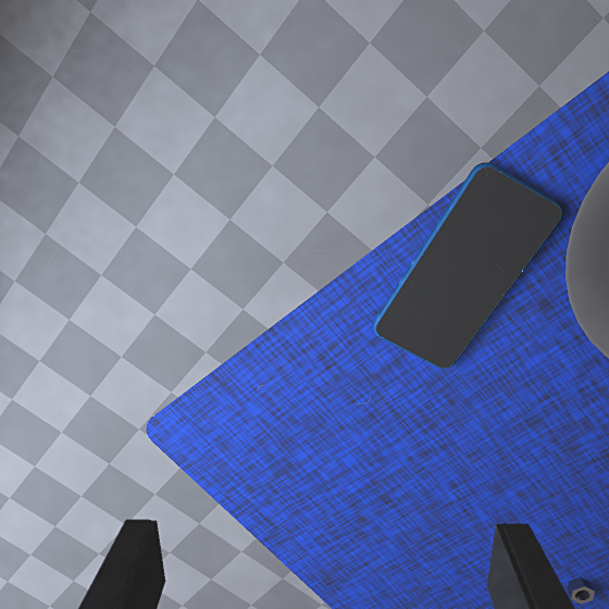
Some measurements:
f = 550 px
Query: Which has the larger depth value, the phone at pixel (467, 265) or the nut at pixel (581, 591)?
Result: the nut
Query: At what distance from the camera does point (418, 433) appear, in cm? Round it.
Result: Point (418, 433) sits about 46 cm away.
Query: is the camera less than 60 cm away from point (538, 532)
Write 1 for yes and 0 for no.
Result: 1
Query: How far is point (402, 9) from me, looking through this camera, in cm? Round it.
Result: 34 cm, roughly.
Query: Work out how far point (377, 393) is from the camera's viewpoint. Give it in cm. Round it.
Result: I'd say 44 cm.
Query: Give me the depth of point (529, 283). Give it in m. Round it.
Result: I'd estimate 0.40 m.
